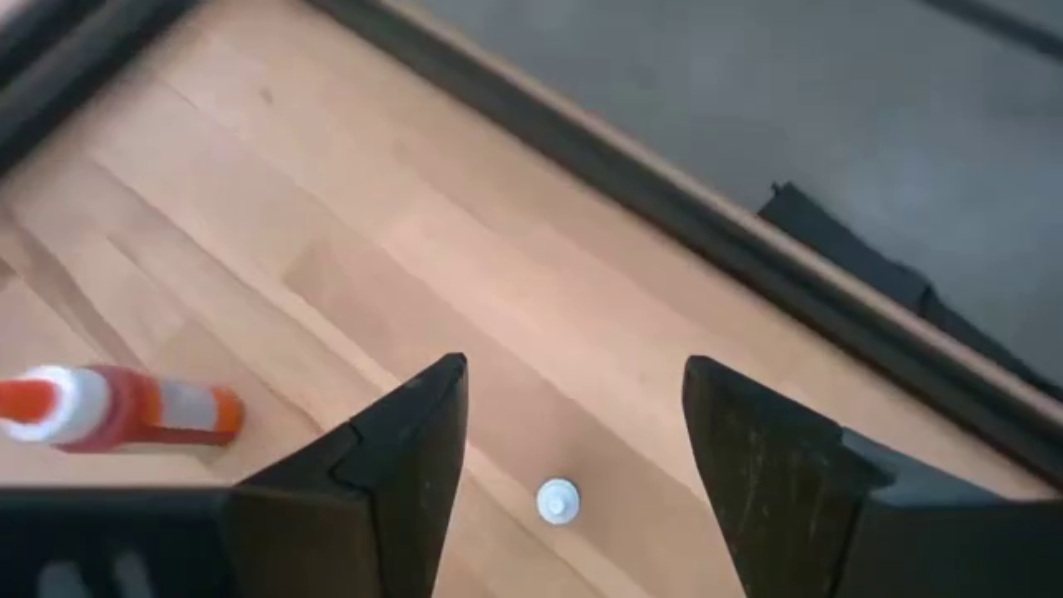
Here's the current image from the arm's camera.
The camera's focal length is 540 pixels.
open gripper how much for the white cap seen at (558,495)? Roughly 1.9 centimeters.
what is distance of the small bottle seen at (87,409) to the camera Roughly 19.4 centimeters.
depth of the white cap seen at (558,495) Roughly 24.3 centimeters.
